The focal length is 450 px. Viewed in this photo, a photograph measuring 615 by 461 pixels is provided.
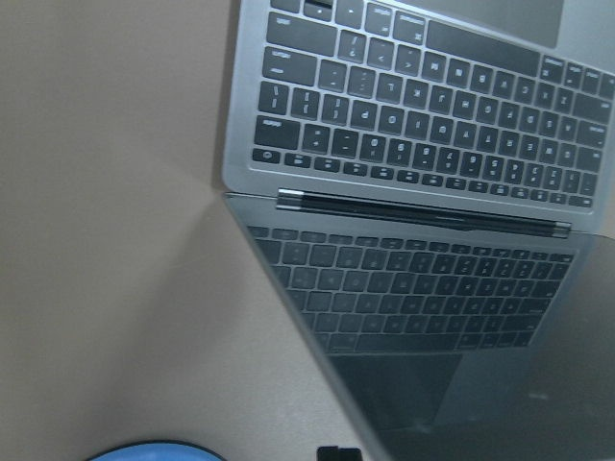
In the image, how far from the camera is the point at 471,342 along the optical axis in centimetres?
12.7

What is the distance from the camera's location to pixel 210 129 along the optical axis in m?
0.252

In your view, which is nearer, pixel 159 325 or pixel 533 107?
pixel 159 325

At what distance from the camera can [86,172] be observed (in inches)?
9.23

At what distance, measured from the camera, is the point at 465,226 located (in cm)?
30.0

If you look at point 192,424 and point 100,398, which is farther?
point 192,424

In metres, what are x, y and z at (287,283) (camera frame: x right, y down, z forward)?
(-0.006, 0.016, 0.139)

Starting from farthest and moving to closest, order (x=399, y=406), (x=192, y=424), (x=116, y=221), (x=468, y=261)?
1. (x=192, y=424)
2. (x=116, y=221)
3. (x=468, y=261)
4. (x=399, y=406)

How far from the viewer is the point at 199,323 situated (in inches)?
10.55

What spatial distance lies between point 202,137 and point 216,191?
31 millimetres

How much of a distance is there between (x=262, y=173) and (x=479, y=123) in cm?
15.4

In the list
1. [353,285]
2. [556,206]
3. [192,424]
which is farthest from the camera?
[556,206]

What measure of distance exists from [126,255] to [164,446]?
11.8 cm

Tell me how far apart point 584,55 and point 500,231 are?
148 mm

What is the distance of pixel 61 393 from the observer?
0.815 ft

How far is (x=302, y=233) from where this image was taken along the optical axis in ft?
0.663

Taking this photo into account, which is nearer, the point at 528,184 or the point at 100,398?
the point at 100,398

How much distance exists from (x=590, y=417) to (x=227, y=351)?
0.211 m

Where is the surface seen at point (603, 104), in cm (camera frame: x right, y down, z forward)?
(22.6, -9.8, 33.9)

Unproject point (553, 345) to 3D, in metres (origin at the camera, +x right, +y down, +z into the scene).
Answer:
(0.075, 0.034, 0.137)

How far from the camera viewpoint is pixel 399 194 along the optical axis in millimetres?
290

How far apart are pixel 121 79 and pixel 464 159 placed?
0.712 ft

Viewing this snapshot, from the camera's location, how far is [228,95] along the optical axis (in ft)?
0.827
